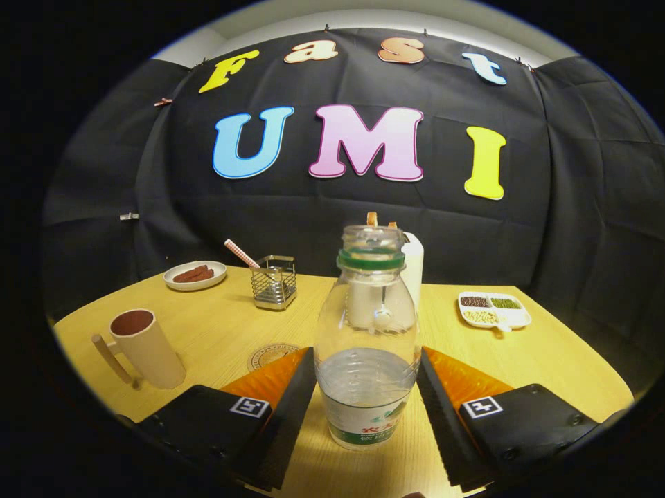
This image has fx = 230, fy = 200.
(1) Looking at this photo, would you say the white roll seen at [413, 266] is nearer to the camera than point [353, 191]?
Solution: yes
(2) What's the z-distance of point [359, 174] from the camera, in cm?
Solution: around 63.6 centimeters
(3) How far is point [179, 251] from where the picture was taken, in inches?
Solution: around 34.6 inches
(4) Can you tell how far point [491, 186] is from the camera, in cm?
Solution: around 56.9 centimeters
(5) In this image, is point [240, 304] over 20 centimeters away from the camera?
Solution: yes
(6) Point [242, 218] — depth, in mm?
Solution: around 749 millimeters
